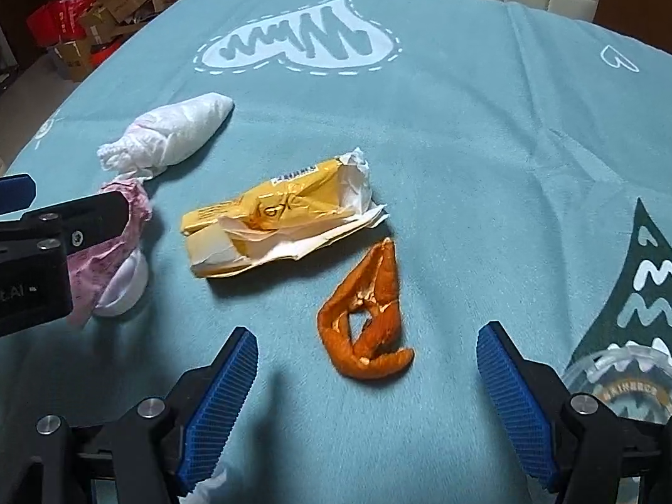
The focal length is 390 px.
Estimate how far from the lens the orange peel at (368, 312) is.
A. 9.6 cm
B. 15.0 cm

B.

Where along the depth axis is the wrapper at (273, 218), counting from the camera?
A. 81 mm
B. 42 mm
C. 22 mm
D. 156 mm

D.

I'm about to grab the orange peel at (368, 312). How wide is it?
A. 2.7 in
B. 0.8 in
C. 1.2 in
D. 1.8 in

C.

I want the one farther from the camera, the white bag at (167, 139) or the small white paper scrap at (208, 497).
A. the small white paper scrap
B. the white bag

B.

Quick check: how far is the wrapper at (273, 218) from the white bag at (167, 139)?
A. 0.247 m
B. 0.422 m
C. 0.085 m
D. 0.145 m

C.

